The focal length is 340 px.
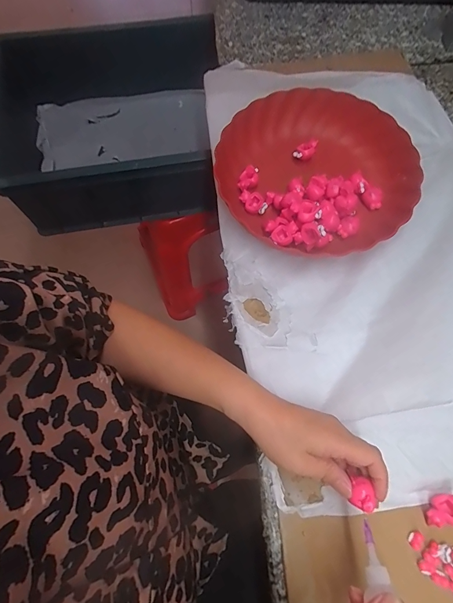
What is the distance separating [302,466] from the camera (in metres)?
0.291

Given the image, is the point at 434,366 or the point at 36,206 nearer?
the point at 434,366

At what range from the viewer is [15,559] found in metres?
0.154

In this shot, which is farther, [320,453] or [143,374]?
[143,374]

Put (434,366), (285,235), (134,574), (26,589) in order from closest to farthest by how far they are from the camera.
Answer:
(26,589)
(134,574)
(434,366)
(285,235)

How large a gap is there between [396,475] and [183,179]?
1.832 feet

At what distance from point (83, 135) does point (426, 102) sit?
694 millimetres

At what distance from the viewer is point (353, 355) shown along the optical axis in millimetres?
369

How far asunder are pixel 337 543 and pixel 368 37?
696 mm

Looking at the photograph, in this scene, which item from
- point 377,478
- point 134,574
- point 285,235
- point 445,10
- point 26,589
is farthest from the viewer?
point 445,10

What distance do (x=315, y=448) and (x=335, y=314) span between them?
15.6 centimetres

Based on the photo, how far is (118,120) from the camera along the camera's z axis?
0.794 meters

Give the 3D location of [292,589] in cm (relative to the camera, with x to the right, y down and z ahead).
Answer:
(6.1, 26.5, 31.2)

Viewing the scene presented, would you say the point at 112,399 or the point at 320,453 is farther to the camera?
the point at 320,453

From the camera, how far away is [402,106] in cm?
47.7

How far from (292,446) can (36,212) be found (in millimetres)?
631

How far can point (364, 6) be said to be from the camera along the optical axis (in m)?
0.565

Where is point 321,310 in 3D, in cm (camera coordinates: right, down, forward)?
(10.9, 1.0, 38.9)

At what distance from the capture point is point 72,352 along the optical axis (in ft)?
0.982

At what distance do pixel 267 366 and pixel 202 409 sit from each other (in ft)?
0.463

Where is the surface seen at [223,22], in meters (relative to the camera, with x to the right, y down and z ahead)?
(-0.005, -0.450, 0.545)

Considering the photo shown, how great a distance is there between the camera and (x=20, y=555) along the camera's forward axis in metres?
0.157

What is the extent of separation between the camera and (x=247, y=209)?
0.431m
